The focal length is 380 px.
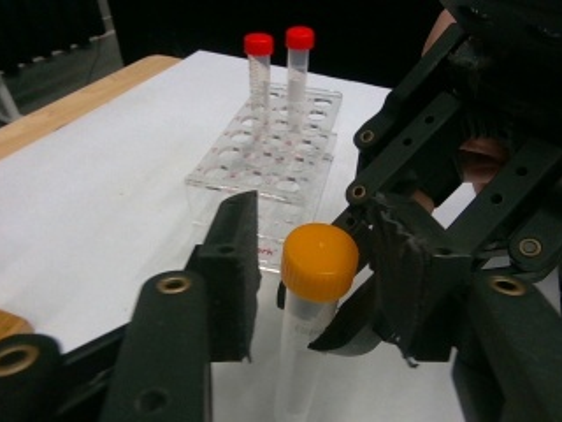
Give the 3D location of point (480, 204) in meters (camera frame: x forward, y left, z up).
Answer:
(0.111, -0.058, 0.002)

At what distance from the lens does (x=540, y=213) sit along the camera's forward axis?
103 mm

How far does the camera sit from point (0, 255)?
0.29 m

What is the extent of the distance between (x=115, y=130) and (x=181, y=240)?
197 mm

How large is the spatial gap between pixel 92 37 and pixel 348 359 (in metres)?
2.64

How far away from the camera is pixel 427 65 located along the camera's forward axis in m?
0.14

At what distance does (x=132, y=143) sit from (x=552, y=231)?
39.2cm

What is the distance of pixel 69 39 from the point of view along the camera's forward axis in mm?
2161

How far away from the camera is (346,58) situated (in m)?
0.96

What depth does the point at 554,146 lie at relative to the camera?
4.20 inches

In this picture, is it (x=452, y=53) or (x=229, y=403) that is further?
(x=229, y=403)

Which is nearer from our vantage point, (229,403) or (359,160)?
(359,160)

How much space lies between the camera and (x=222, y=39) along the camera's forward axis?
1.23 meters

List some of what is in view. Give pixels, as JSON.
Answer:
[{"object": "clear rack", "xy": [283, 150]}]

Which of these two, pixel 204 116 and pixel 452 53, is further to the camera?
pixel 204 116

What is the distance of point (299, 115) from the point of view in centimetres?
31.4

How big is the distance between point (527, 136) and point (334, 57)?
936 mm

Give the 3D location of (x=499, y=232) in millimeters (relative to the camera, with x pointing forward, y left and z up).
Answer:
(107, -62, -6)
